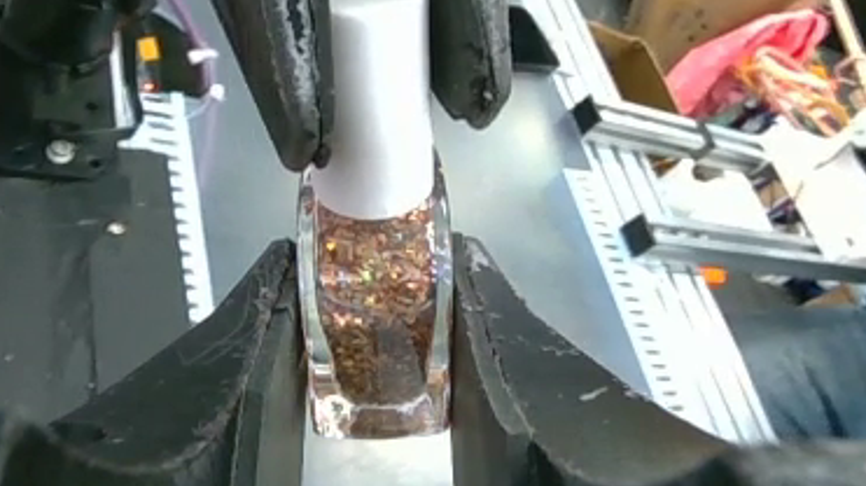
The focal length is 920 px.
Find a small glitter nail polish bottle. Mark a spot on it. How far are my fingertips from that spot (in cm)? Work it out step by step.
Where the fingertips would meet: pixel (377, 259), depth ≈ 14.9 cm
Small glitter nail polish bottle: pixel (372, 211), depth ≈ 11.5 cm
Forward = object depth - fingertip depth = 11.5 - 14.9 = -3.4 cm
Right of the fingertips ≈ -0.1 cm
Down from the fingertips ≈ -1.0 cm
Straight-line distance = √(forward² + right² + down²) = √((-3.4)² + (-0.1)² + (-1.0)²) = 3.5 cm
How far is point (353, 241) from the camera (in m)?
0.12
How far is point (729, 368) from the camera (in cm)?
73.4
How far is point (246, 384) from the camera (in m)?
0.09
